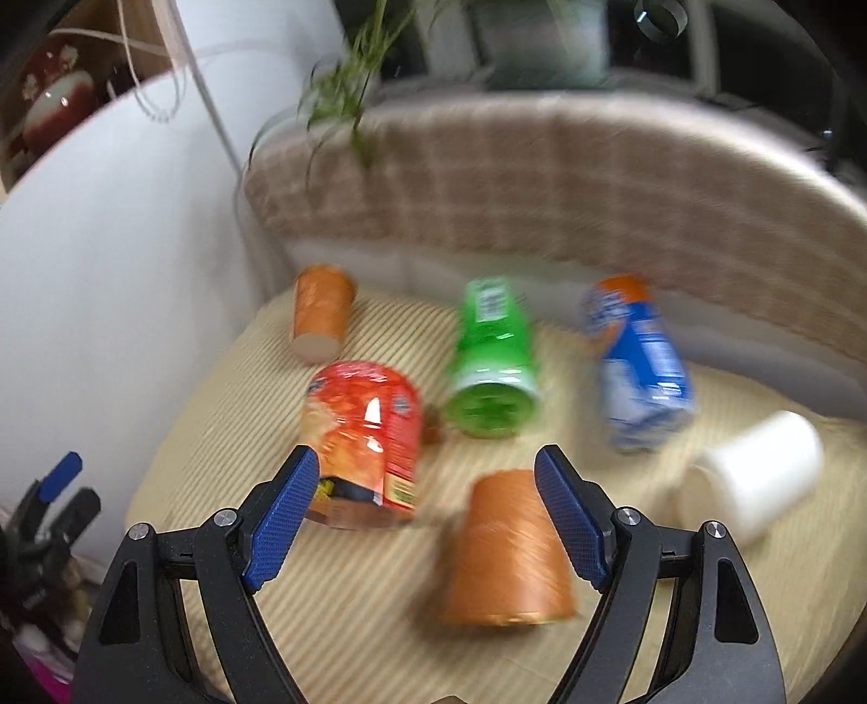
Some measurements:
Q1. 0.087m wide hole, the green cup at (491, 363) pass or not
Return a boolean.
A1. True

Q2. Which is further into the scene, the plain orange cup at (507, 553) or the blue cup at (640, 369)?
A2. The blue cup.

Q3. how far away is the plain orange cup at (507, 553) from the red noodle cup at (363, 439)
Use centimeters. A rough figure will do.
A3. 10cm.

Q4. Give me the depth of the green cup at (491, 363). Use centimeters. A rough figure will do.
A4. 20cm.

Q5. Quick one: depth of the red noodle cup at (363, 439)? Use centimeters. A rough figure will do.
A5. 18cm.

